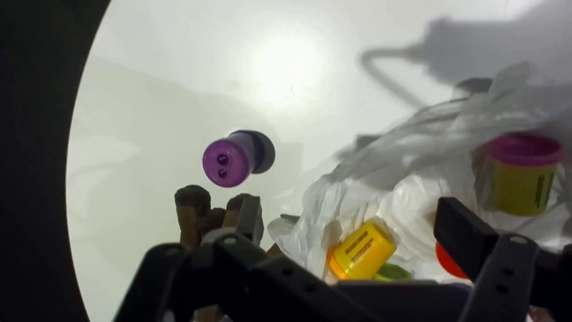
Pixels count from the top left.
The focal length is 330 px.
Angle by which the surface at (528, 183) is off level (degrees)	17°
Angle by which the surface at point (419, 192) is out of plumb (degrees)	86°
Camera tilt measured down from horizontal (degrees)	69°
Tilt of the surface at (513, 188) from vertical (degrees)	54°
